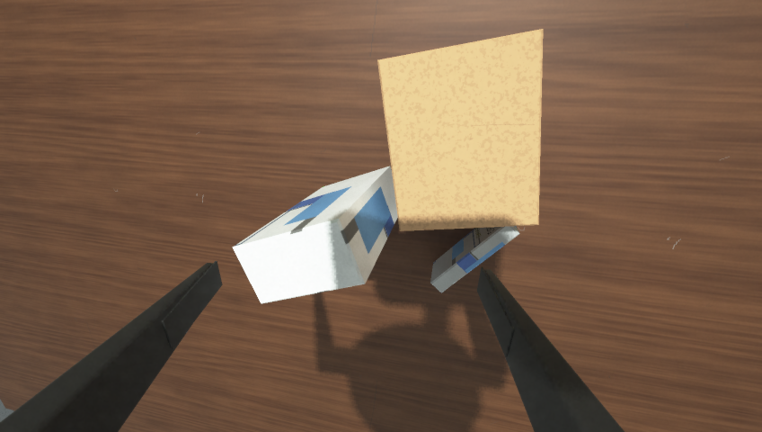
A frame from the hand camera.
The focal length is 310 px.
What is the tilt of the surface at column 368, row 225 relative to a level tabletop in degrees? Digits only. 90
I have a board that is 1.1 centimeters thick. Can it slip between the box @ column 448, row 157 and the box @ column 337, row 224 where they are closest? no
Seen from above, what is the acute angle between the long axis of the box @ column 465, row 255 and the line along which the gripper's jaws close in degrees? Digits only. 50
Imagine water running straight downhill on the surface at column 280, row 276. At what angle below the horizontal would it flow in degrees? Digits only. 0
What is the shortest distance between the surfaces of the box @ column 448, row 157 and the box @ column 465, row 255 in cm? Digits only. 0.8
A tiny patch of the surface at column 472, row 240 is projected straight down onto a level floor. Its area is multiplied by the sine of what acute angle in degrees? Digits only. 0
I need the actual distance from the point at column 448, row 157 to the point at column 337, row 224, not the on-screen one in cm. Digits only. 5.4
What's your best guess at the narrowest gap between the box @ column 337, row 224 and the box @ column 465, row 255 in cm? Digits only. 3.9
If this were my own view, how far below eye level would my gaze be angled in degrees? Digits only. 66
